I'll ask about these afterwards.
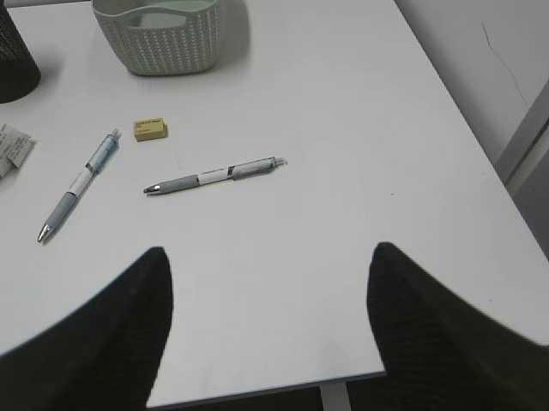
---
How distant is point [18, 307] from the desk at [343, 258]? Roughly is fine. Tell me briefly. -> 0.28 meters or so.
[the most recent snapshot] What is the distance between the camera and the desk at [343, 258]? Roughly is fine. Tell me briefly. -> Depth: 0.37 meters.
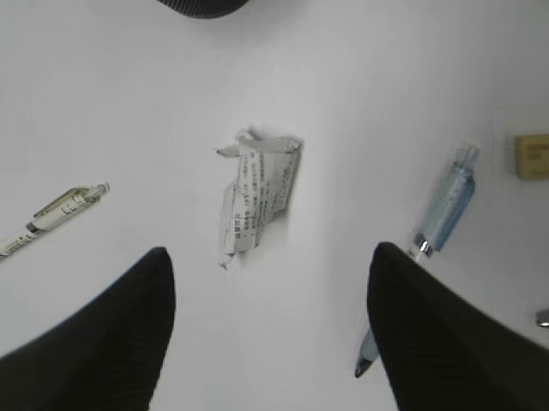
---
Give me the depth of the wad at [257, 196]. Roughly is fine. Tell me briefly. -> Depth: 0.21 meters.
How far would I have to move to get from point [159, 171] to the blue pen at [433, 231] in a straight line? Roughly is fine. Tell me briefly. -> approx 0.16 meters
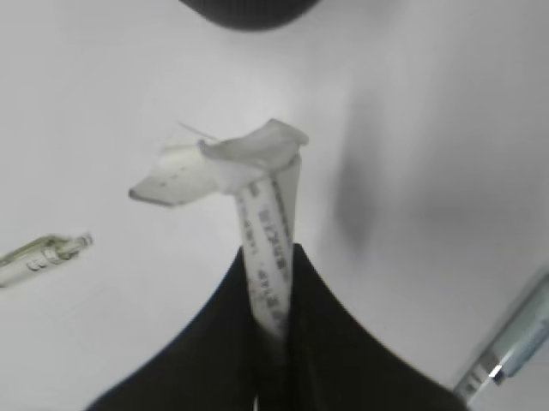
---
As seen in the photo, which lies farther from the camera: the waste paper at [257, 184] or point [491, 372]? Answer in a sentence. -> That's point [491, 372].
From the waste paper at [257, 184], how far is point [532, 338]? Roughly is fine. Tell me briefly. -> approx 0.16 meters
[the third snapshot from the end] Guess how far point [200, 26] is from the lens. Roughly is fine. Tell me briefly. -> About 0.47 meters.
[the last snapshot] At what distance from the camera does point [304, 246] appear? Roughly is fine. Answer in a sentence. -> Its depth is about 0.19 meters.
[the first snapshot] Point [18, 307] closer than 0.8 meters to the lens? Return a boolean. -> True
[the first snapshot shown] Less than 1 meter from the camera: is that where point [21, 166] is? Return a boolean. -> True
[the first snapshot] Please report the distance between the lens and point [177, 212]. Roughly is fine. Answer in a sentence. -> Its depth is about 0.41 meters.
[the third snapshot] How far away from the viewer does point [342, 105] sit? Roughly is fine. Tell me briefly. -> 0.17 meters from the camera.
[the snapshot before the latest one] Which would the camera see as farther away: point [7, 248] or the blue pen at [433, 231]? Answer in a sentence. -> Point [7, 248] sits farther back.
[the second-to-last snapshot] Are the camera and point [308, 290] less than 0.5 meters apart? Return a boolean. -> True
